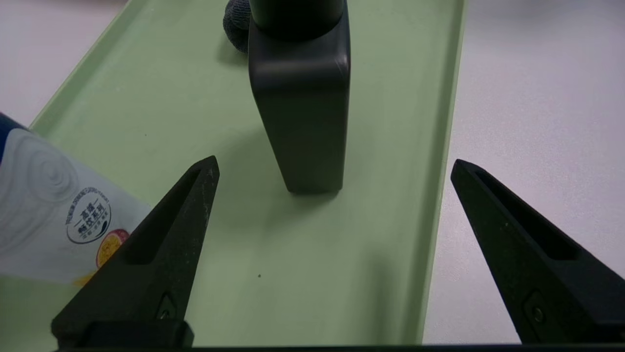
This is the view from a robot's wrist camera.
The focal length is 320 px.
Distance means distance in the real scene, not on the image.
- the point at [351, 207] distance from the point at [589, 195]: 14.0 centimeters
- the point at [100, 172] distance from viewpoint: 20.7 centimeters
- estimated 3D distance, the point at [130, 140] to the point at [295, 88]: 16.4 centimeters
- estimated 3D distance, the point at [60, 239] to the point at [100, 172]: 11.2 centimeters
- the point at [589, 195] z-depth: 18.3 centimeters
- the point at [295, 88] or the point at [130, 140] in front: the point at [295, 88]
